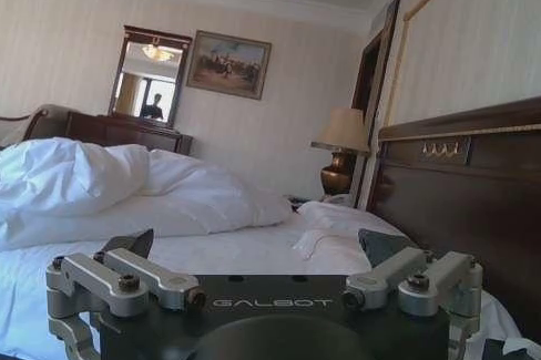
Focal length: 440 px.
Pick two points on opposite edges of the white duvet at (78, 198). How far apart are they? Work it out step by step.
Physical span ≈ 26.4 cm
Opposite edges: (69, 141), (86, 240)
Span in pixels = √((86 - 69)² + (240 - 141)²) = 100 px
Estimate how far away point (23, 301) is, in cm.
91.9
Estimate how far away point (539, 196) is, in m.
1.065
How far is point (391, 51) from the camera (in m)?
3.194
